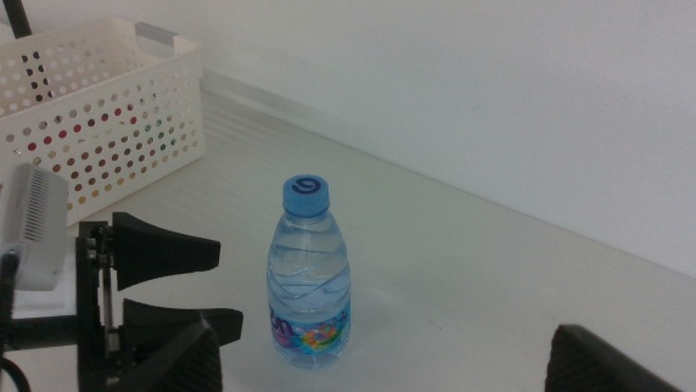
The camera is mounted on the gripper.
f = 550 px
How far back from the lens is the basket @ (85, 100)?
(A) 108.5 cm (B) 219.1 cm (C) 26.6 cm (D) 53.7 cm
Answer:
D
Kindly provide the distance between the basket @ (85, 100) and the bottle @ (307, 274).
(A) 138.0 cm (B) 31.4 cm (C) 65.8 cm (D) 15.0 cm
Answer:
B
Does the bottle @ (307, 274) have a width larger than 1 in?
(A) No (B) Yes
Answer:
B
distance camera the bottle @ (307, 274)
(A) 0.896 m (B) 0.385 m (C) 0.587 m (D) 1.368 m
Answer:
B
